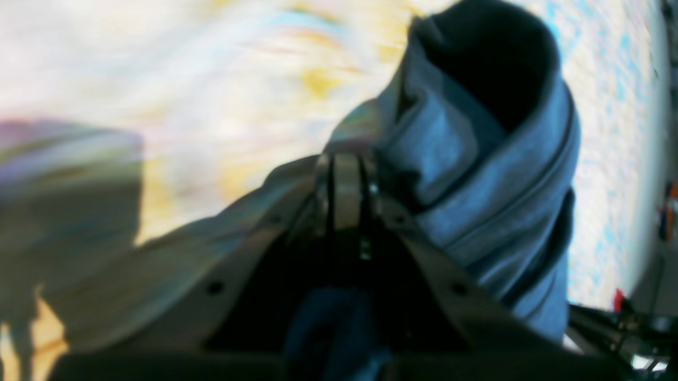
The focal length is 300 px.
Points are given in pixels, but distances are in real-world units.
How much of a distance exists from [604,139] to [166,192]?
1.480ft

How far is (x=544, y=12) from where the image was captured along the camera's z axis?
0.695 feet

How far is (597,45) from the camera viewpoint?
0.963 feet

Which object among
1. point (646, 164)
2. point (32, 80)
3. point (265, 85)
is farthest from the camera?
point (646, 164)

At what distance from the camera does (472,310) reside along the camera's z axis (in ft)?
0.191

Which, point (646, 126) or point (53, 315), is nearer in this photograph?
point (53, 315)

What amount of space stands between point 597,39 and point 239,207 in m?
0.385

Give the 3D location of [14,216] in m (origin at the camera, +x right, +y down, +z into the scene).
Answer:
(-0.070, 0.006, 0.064)

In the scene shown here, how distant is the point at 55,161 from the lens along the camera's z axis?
0.219 ft

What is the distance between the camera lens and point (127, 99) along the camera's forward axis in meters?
0.074

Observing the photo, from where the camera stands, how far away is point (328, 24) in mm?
104

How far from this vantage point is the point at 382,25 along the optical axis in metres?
0.119

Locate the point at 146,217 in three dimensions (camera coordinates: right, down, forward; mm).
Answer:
(-50, 7, 78)

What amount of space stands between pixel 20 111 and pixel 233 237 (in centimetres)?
5.5

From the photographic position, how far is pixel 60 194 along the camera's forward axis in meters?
0.068

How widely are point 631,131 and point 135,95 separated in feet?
1.981

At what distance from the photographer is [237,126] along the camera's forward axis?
90 millimetres

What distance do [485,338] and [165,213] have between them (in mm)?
80

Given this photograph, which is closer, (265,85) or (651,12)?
(265,85)

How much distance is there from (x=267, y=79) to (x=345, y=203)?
46 millimetres

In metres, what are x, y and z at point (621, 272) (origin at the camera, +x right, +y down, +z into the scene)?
(0.492, 0.143, 0.503)

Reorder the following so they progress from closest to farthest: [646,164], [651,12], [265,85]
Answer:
[265,85] < [651,12] < [646,164]

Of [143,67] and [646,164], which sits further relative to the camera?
[646,164]
